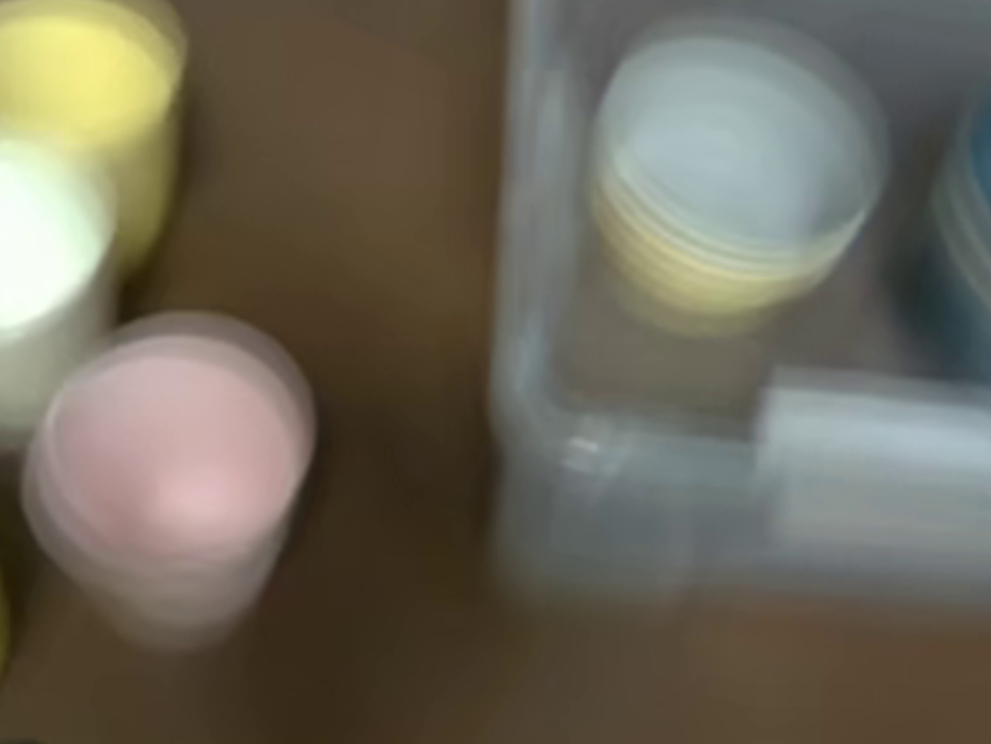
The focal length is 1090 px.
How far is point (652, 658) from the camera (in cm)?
40.5
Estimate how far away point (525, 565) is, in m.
0.411
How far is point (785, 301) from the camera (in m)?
0.500
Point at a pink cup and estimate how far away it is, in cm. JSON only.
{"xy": [168, 458], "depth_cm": 37.6}
